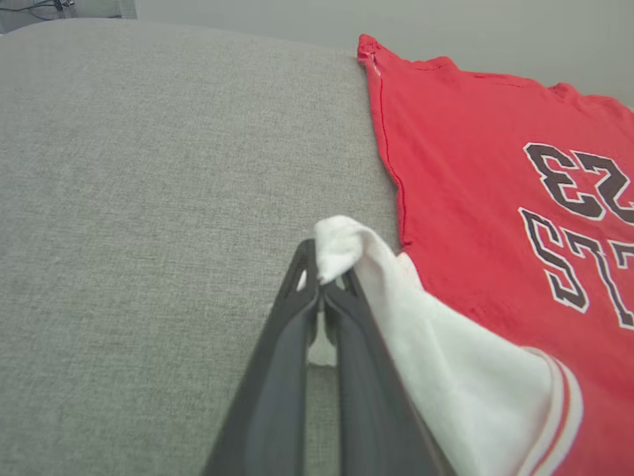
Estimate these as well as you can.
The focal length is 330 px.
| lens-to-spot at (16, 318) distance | 134mm. |
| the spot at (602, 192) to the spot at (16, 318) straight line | 381mm. |
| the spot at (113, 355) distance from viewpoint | 134mm. |
